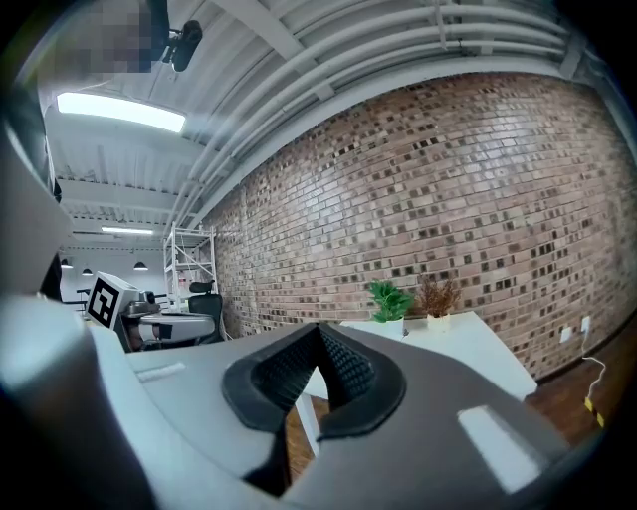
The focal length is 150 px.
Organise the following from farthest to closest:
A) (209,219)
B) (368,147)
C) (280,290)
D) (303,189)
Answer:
(209,219)
(280,290)
(303,189)
(368,147)

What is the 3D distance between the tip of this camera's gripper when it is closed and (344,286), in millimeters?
897

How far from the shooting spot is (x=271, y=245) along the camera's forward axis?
1.34 meters

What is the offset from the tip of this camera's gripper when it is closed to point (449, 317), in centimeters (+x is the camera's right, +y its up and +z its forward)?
(58.5, -24.9, 41.0)

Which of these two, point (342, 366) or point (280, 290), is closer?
point (342, 366)

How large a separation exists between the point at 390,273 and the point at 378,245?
178mm

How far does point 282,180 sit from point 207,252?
1931 millimetres

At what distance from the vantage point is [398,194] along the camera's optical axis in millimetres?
799

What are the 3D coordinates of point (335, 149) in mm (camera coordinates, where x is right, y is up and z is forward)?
(121, 754, 1015)

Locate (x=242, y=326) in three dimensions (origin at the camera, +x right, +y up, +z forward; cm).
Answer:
(-94.8, -93.6, 160.8)

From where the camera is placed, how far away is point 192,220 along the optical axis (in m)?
2.85

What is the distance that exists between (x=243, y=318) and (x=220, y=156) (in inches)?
74.37

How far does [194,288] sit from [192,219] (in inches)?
94.17

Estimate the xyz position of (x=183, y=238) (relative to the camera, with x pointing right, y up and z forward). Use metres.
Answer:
(-2.100, 0.171, 1.852)

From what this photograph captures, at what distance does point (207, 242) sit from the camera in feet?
7.26

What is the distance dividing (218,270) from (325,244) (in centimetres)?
179.9

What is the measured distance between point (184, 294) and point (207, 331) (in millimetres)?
2317

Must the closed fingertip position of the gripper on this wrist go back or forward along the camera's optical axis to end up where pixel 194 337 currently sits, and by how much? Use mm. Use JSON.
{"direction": "forward", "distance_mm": 45}

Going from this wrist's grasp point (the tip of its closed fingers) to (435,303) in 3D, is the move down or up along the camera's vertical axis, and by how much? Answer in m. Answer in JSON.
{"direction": "down", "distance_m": 0.173}

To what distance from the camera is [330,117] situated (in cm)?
103.8

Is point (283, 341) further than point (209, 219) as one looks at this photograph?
No

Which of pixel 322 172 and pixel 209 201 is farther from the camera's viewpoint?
pixel 209 201

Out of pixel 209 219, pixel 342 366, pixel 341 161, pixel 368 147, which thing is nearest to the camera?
pixel 342 366

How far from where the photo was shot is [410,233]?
2.515 feet

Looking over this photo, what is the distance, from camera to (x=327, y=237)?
1.04 meters

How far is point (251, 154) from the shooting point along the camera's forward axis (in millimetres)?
1596

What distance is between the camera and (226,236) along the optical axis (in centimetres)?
182.5
